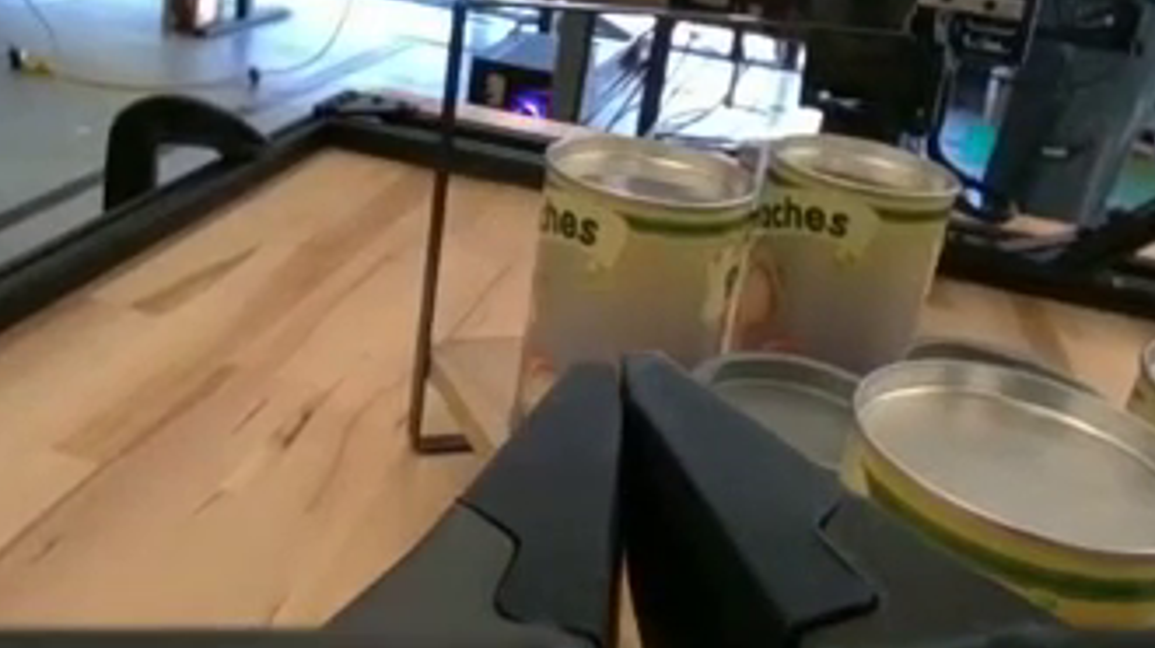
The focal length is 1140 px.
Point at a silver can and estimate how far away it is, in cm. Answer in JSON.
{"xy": [649, 201], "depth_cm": 33.2}
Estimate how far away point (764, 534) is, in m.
0.069
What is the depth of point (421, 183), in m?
0.761
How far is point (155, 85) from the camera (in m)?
3.917
